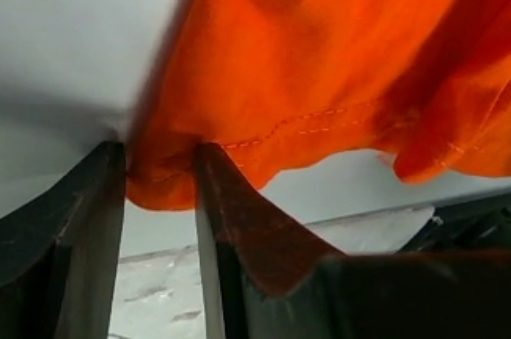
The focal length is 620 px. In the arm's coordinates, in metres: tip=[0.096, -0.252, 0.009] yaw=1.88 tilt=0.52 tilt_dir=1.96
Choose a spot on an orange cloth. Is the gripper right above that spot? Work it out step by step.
Orange cloth: at (397, 0)
Going straight down, the gripper lands at: (154, 151)
Error right in the picture: about 0.065 m
Error up in the picture: about 0.023 m
Picture right, in the arm's axes = (cos(yaw), sin(yaw)) = (cos(1.88), sin(1.88)) = (-0.304, 0.953)
Picture up, in the arm's axes = (-sin(yaw), cos(yaw)) = (-0.953, -0.304)
Move = error right * picture right + error up * picture up = 0.065 * (-0.304, 0.953) + 0.023 * (-0.953, -0.304) = (-0.042, 0.055) m
Target = tip + move = (0.096, -0.252) + (-0.042, 0.055) = (0.054, -0.197) m
Length of the move = sqrt((-0.042)^2 + 0.055^2) = 0.069 m
Lined up (within 0.02 m)? 0.069 >= 0.02, so no
